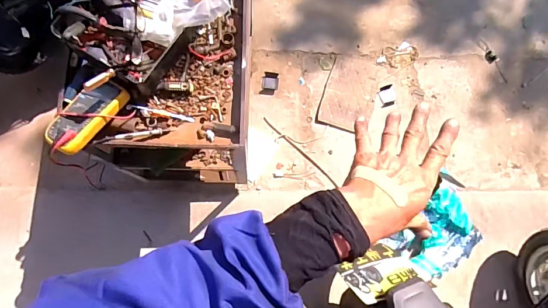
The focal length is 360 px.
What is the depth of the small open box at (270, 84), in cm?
156.0
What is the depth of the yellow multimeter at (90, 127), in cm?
74.4
